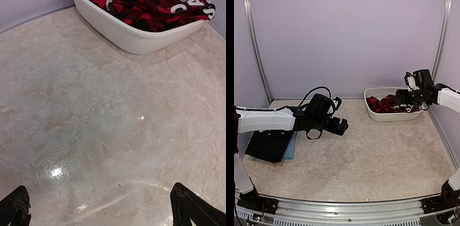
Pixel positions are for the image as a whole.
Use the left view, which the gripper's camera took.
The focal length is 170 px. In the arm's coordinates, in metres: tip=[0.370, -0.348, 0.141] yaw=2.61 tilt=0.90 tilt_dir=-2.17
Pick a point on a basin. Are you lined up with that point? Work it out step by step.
Basin: pixel (134, 39)
Where the gripper would land if lowered straight down: (90, 190)
Gap right in the picture ≈ 0.071 m
Gap up in the picture ≈ 0.229 m
Picture right, in the arm's axes = (cos(yaw), sin(yaw)) = (cos(2.61), sin(2.61)) = (-0.862, 0.507)
Picture up, in the arm's axes = (-sin(yaw), cos(yaw)) = (-0.507, -0.862)
Move = gap right × picture right + gap up × picture up = 0.071 × (-0.862, 0.507) + 0.229 × (-0.507, -0.862) = (-0.177, -0.161) m
Goal = tip + move = (0.370, -0.348) + (-0.177, -0.161) = (0.193, -0.509) m
Distance to move = √((-0.177)² + (-0.161)²) = 0.239 m
Lined up (within 0.02 m)? 0.239 ≥ 0.02, so no
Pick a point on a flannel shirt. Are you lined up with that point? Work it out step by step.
Flannel shirt: pixel (153, 10)
Where the gripper would land if lowered straight down: (90, 190)
Gap right in the picture ≈ 0.129 m
Gap up in the picture ≈ 0.330 m
Picture right, in the arm's axes = (cos(yaw), sin(yaw)) = (cos(2.61), sin(2.61)) = (-0.862, 0.507)
Picture up, in the arm's axes = (-sin(yaw), cos(yaw)) = (-0.507, -0.862)
Move = gap right × picture right + gap up × picture up = 0.129 × (-0.862, 0.507) + 0.330 × (-0.507, -0.862) = (-0.279, -0.219) m
Goal = tip + move = (0.370, -0.348) + (-0.279, -0.219) = (0.091, -0.567) m
Distance to move = √((-0.279)² + (-0.219)²) = 0.355 m
Lined up (within 0.02 m)? 0.355 ≥ 0.02, so no
